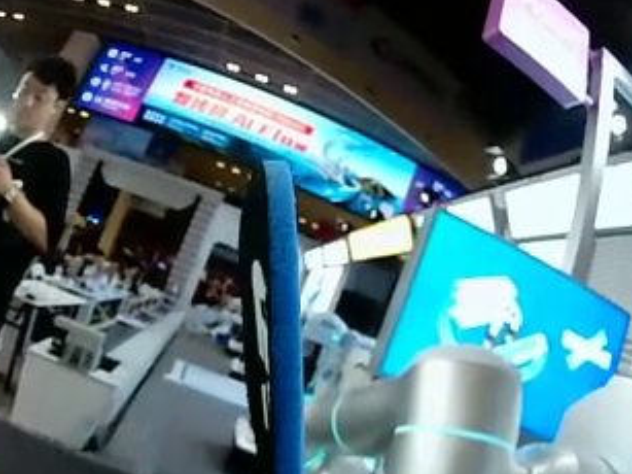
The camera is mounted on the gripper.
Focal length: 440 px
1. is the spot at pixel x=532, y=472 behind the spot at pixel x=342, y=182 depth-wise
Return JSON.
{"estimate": false}
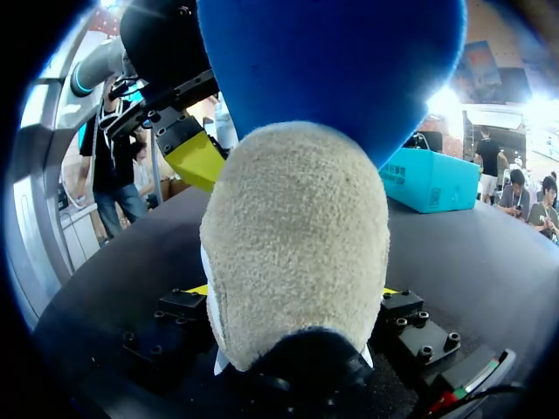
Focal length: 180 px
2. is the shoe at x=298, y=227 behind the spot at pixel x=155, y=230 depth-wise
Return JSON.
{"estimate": false}
